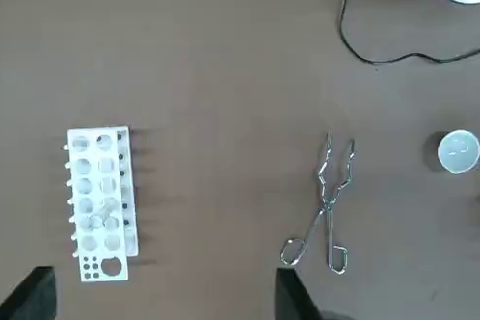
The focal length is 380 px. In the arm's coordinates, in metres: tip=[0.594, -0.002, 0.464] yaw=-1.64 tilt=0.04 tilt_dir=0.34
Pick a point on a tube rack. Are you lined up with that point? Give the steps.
Tube rack: at (100, 202)
Going straight down, the gripper lands at: (192, 158)
Offset right in the picture: about -0.130 m
Offset up in the picture: about -0.054 m
Picture right, in the arm's axes = (cos(yaw), sin(yaw)) = (cos(-1.64), sin(-1.64)) = (-0.069, -0.998)
Picture up, in the arm's axes = (-sin(yaw), cos(yaw)) = (0.998, -0.069)
Move = offset right * picture right + offset up * picture up = -0.130 * (-0.069, -0.998) + (-0.054) * (0.998, -0.069) = (-0.045, 0.133) m
Goal = tip + move = (0.594, -0.002) + (-0.045, 0.133) = (0.549, 0.131) m
Distance to move = sqrt((-0.045)^2 + 0.133^2) = 0.140 m
Lined up (within 0.02 m)? 0.140 >= 0.02, so no
